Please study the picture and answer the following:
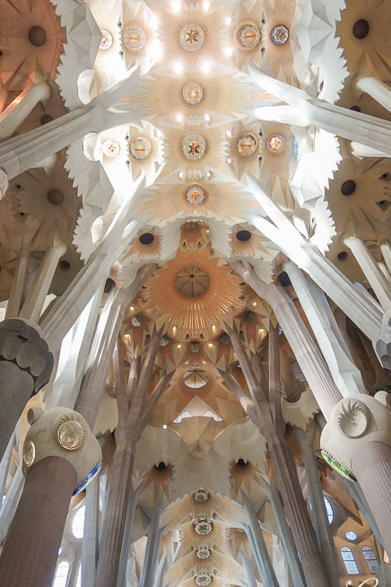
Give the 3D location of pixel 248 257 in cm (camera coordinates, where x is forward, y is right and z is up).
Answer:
(1378, 160, 109)

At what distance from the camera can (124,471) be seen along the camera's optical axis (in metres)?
12.4

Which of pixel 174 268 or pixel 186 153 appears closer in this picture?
pixel 186 153

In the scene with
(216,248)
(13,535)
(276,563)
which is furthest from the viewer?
(276,563)

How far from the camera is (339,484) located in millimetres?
17913

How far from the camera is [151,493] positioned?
1700cm

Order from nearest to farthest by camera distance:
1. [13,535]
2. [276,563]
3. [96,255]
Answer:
[13,535] < [96,255] < [276,563]

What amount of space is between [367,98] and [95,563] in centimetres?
1165

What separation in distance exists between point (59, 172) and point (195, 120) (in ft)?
17.9

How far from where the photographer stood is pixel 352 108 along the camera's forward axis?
350 inches

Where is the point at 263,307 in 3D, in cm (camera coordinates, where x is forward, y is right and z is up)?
(1681, 246, -50)

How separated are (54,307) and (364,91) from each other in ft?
22.2

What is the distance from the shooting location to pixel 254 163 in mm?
13146

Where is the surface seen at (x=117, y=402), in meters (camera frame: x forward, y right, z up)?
(14.35, -2.38, -3.34)

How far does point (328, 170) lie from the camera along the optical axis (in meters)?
9.66

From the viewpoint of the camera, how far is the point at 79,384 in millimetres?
9109

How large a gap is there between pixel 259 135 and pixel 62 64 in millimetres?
6707

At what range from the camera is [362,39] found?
8187 mm

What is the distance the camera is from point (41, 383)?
21.6ft

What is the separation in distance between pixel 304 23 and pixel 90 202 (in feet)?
17.6

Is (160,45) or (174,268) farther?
(174,268)

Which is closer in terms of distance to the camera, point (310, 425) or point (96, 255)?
point (96, 255)

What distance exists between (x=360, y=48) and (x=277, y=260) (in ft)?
20.4
